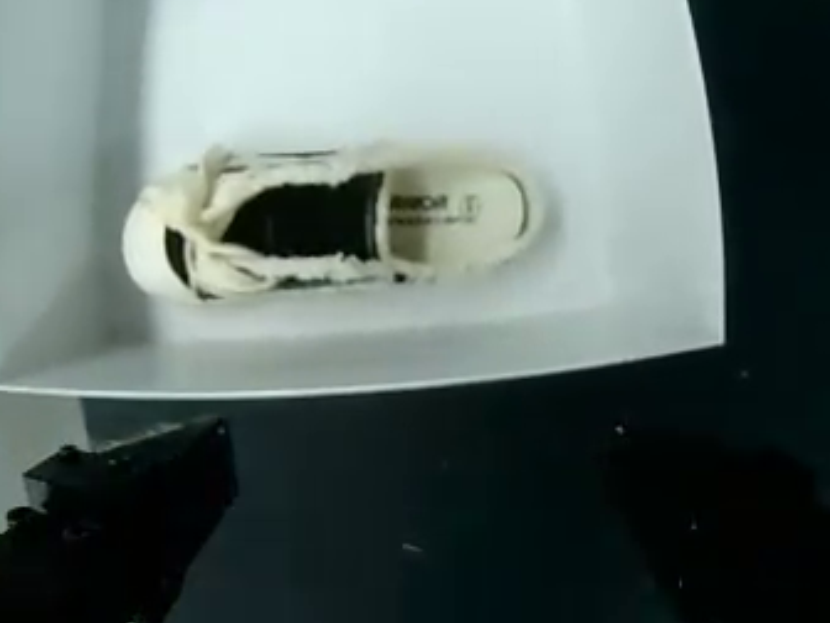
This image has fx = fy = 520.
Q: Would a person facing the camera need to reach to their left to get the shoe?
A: no
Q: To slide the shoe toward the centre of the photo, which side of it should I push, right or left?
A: left
